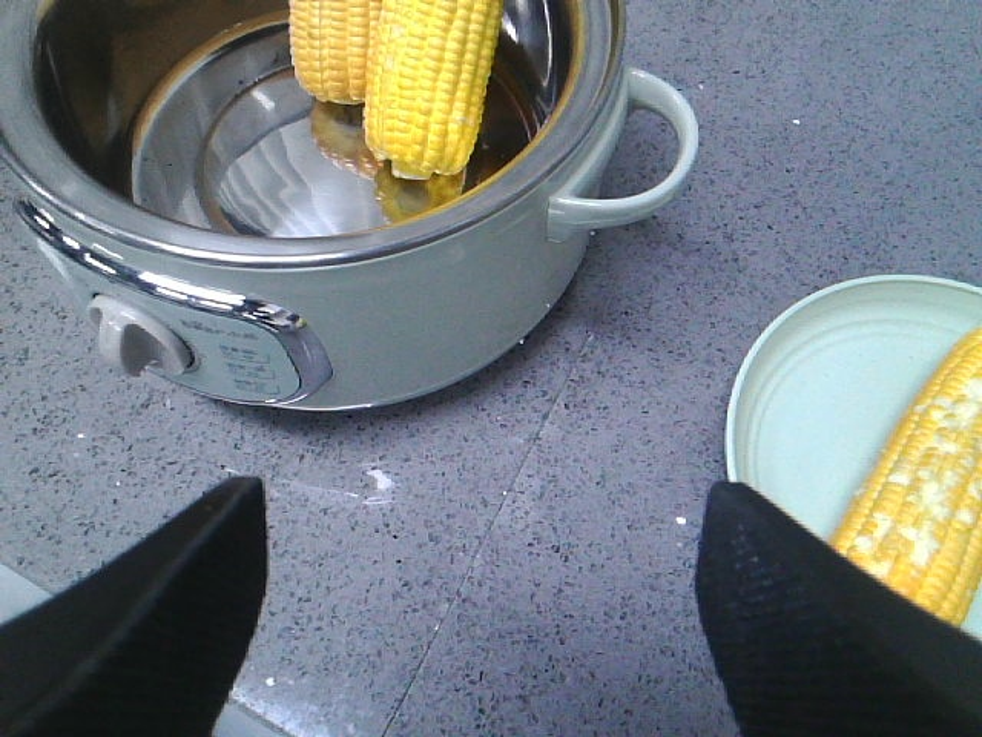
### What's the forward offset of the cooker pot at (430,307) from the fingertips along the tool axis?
Close to 15.6 cm.

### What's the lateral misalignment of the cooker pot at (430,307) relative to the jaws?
Roughly 2.1 cm to the left.

